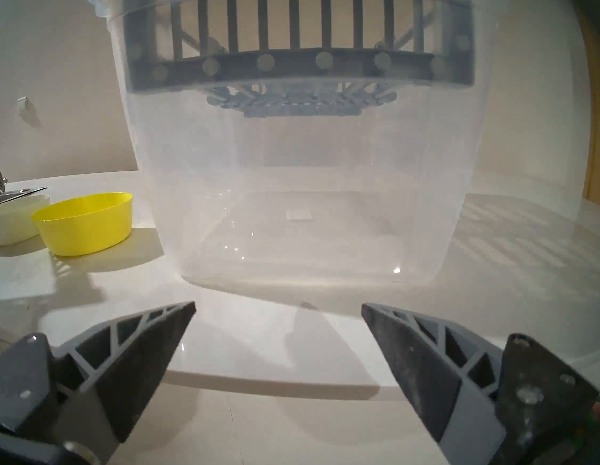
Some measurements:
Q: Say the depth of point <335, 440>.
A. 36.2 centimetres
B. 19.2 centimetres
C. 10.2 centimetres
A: C
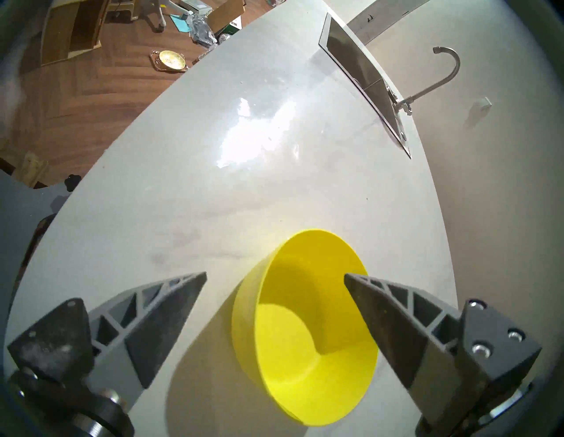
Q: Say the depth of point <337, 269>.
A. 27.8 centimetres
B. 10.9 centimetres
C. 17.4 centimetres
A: C
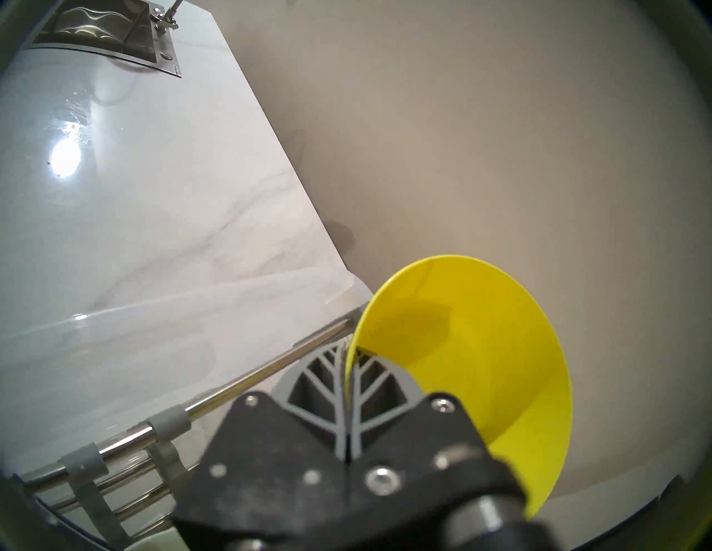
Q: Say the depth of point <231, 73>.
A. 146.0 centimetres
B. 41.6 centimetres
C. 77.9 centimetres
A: C
